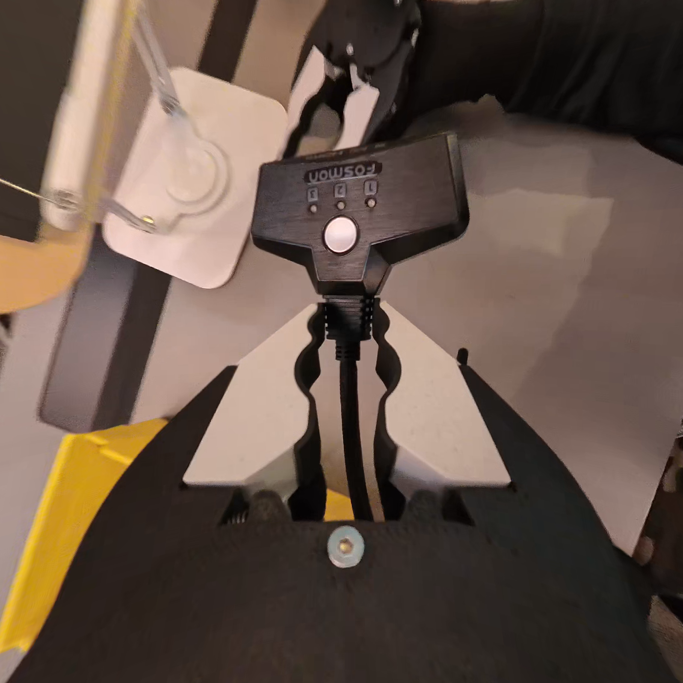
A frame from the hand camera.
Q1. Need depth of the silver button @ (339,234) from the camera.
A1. 12.5cm

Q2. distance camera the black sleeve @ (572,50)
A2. 23.7cm

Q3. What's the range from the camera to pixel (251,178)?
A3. 34.3cm

